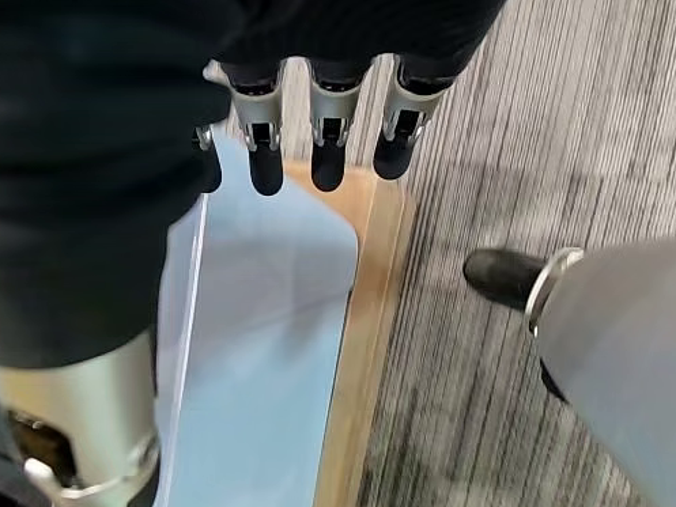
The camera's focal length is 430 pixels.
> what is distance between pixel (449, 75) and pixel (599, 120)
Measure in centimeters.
52.8 cm
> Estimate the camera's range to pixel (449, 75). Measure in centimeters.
12.0 cm
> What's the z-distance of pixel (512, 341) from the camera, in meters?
0.567 m
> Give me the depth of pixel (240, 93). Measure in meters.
0.136 m
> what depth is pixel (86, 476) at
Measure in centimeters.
6.6 cm
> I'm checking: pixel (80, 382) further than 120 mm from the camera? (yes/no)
no
